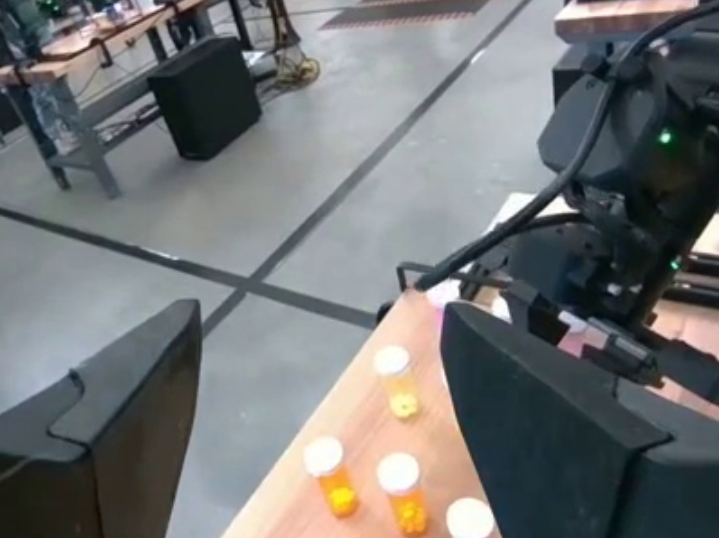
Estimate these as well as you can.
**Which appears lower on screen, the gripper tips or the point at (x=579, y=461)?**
the point at (x=579, y=461)

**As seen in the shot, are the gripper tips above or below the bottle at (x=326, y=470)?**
above

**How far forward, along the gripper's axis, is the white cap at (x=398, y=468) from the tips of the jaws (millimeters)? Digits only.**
207

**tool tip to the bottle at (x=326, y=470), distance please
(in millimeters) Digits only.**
324

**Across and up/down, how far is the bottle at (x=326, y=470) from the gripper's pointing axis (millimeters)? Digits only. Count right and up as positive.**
(20, -235)

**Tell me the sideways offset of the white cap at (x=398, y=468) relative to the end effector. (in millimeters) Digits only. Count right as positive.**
66

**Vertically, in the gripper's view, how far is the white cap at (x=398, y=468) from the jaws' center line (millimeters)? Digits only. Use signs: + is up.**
-221

